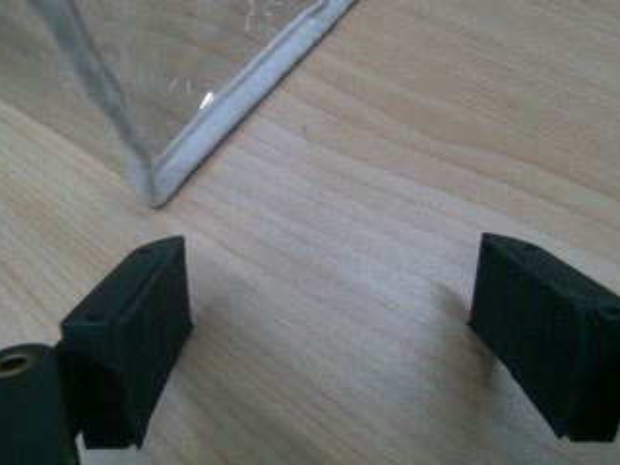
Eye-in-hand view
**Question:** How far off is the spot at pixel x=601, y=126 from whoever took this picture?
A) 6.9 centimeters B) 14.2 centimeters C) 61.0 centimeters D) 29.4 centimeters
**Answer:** B

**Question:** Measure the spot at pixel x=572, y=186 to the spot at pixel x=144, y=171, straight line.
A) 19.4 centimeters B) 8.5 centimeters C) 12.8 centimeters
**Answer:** C

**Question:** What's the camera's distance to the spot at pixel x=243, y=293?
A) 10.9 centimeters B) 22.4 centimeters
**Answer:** A

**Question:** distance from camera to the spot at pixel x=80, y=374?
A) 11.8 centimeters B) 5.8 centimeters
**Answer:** B

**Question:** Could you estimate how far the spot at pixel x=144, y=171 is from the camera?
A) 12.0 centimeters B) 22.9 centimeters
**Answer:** A

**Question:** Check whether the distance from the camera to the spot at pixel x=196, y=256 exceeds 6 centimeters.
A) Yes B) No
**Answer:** A

